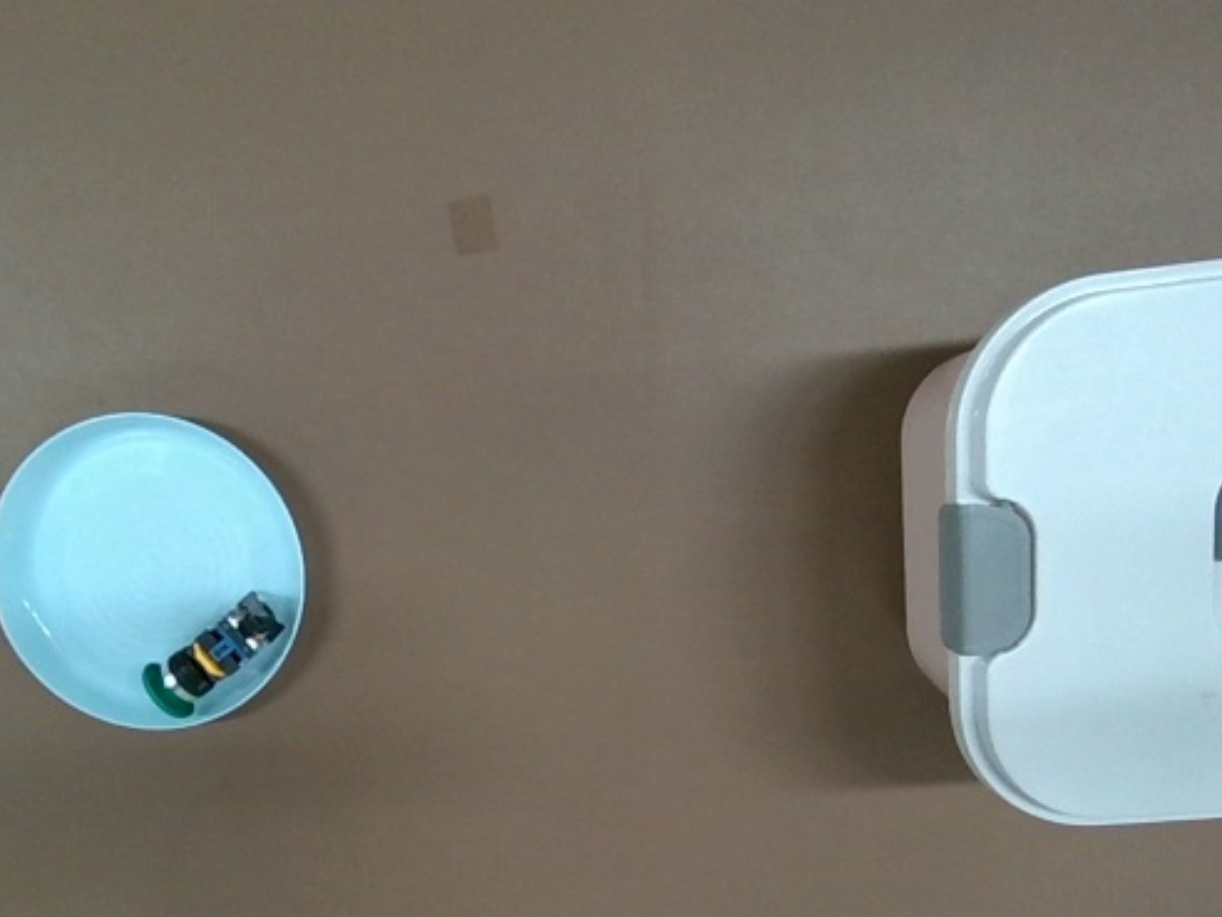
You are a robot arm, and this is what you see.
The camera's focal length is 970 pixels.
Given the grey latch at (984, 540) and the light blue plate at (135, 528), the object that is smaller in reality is the grey latch.
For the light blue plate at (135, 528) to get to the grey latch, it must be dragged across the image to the right.
